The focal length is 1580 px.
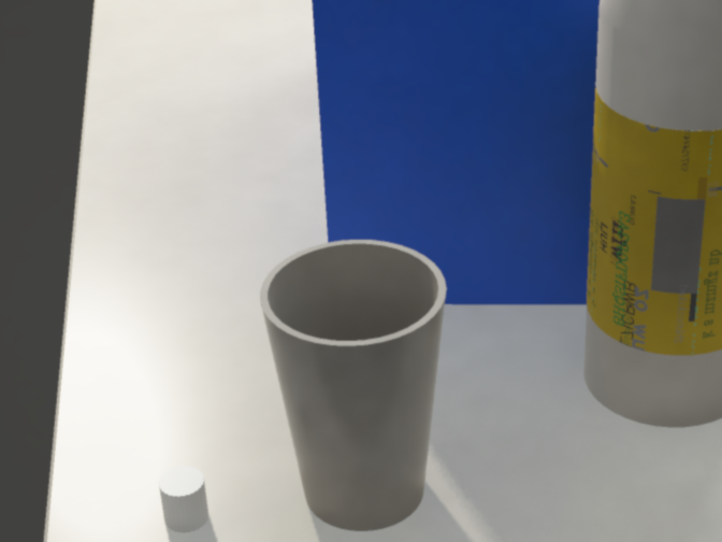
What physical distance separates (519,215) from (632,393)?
108mm

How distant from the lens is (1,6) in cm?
273.6

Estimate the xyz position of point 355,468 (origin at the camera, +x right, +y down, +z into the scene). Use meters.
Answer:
(-0.002, 0.079, 0.633)

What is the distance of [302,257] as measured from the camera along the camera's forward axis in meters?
0.644

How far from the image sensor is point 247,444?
70.7 cm

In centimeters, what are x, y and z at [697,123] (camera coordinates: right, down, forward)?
(13.2, -5.8, 61.9)

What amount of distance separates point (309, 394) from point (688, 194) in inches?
6.78

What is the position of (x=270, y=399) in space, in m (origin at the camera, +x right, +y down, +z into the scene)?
(-0.042, 0.060, 0.734)

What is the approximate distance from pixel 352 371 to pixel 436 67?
7.10 inches

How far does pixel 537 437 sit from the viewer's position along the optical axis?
2.306 ft

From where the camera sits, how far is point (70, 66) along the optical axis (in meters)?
2.530

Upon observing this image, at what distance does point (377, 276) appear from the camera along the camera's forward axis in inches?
25.76

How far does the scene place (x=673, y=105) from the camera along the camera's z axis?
2.025 ft

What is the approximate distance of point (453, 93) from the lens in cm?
72.4

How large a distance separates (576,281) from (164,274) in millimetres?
214

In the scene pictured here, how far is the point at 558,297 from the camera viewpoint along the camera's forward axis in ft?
2.571

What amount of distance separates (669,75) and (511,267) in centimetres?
18.6
